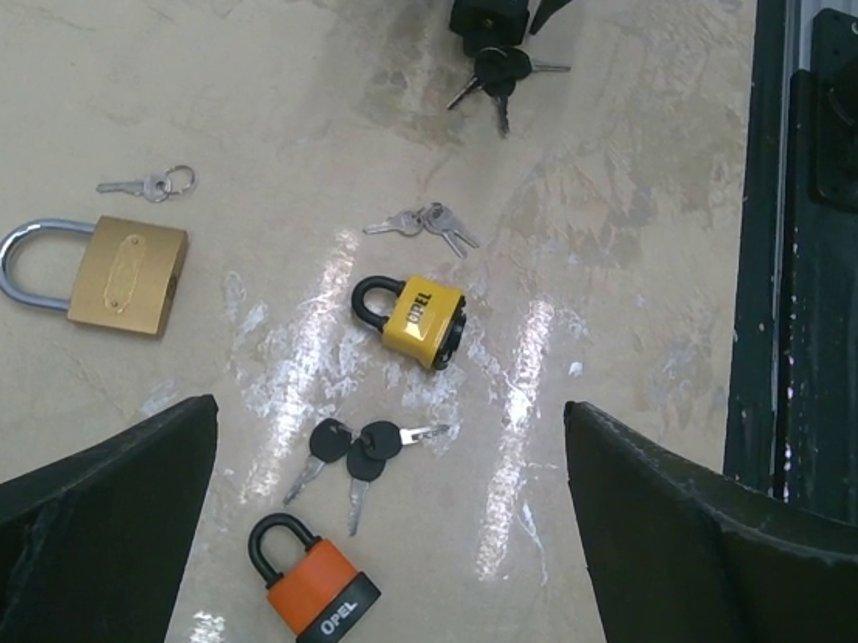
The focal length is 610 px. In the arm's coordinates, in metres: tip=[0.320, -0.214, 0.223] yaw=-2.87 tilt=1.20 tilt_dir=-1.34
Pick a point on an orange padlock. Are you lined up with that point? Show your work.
Orange padlock: at (324, 595)
Going straight down, the gripper lands at: (363, 489)
Offset right in the image ≈ -0.018 m
Offset up in the image ≈ -0.054 m
Image right, in the arm's axes = (cos(yaw), sin(yaw)) = (cos(-2.87), sin(-2.87)) = (-0.963, -0.268)
Image up, in the arm's axes = (-sin(yaw), cos(yaw)) = (0.268, -0.963)
Move = offset right × image right + offset up × image up = -0.018 × (-0.963, -0.268) + (-0.054) × (0.268, -0.963) = (0.003, 0.057) m
Goal = tip + move = (0.320, -0.214) + (0.003, 0.057) = (0.323, -0.157) m
Distance to move = √(0.003² + 0.057²) = 0.057 m
Lined up (within 0.02 m)? 0.057 ≥ 0.02, so no
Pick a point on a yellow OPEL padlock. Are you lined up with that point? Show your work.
Yellow OPEL padlock: at (423, 327)
Going straight down, the gripper lands at: (363, 489)
Offset right in the image ≈ 0.032 m
Offset up in the image ≈ 0.088 m
Image right, in the arm's axes = (cos(yaw), sin(yaw)) = (cos(-2.87), sin(-2.87)) = (-0.963, -0.268)
Image up, in the arm's axes = (-sin(yaw), cos(yaw)) = (0.268, -0.963)
Move = offset right × image right + offset up × image up = 0.032 × (-0.963, -0.268) + 0.088 × (0.268, -0.963) = (-0.007, -0.093) m
Goal = tip + move = (0.320, -0.214) + (-0.007, -0.093) = (0.313, -0.307) m
Distance to move = √((-0.007)² + (-0.093)²) = 0.093 m
Lined up (within 0.02 m)? 0.093 ≥ 0.02, so no
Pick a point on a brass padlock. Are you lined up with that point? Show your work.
Brass padlock: at (124, 288)
Going straight down, the gripper lands at: (363, 489)
Offset right in the image ≈ -0.139 m
Offset up in the image ≈ 0.106 m
Image right, in the arm's axes = (cos(yaw), sin(yaw)) = (cos(-2.87), sin(-2.87)) = (-0.963, -0.268)
Image up, in the arm's axes = (-sin(yaw), cos(yaw)) = (0.268, -0.963)
Move = offset right × image right + offset up × image up = -0.139 × (-0.963, -0.268) + 0.106 × (0.268, -0.963) = (0.162, -0.065) m
Goal = tip + move = (0.320, -0.214) + (0.162, -0.065) = (0.482, -0.279) m
Distance to move = √(0.162² + (-0.065)²) = 0.175 m
Lined up (within 0.02 m)? 0.175 ≥ 0.02, so no
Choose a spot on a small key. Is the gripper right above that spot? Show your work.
Small key: at (330, 437)
Going straight down, the gripper lands at: (363, 489)
Offset right in the image ≈ -0.019 m
Offset up in the image ≈ 0.027 m
Image right, in the arm's axes = (cos(yaw), sin(yaw)) = (cos(-2.87), sin(-2.87)) = (-0.963, -0.268)
Image up, in the arm's axes = (-sin(yaw), cos(yaw)) = (0.268, -0.963)
Move = offset right × image right + offset up × image up = -0.019 × (-0.963, -0.268) + 0.027 × (0.268, -0.963) = (0.026, -0.021) m
Goal = tip + move = (0.320, -0.214) + (0.026, -0.021) = (0.346, -0.235) m
Distance to move = √(0.026² + (-0.021)²) = 0.033 m
Lined up (within 0.02 m)? 0.033 ≥ 0.02, so no
